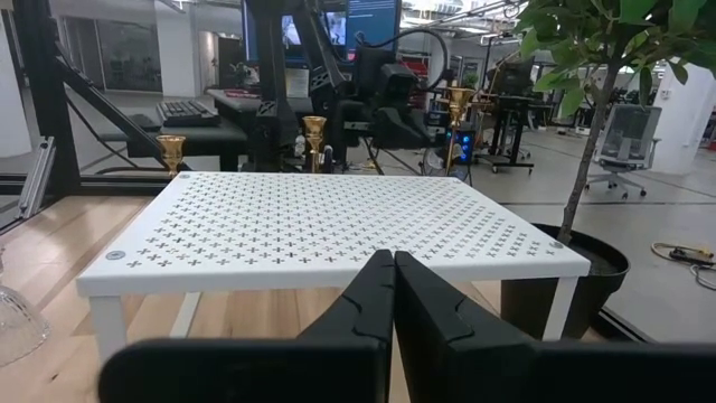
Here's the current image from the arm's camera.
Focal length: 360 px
- Align with the stem: left or right?
= right
- How much more forward travel do the fingers need to be level with the stem (millimeters)? Leave out the unit.
= 248
- To point directly at the stem, which way does the arm need to shift in the wrist camera view, upward or downward?
= up
